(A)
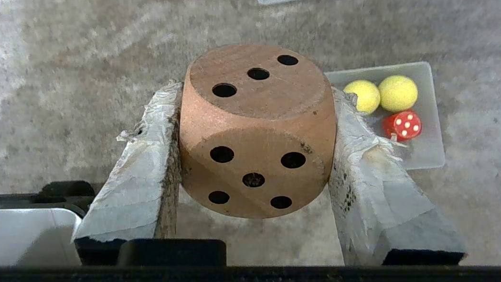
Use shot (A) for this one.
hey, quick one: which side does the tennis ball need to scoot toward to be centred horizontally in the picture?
left

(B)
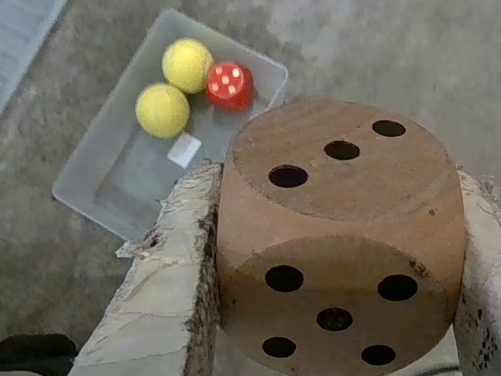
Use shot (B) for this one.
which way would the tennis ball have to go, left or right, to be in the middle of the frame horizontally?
right

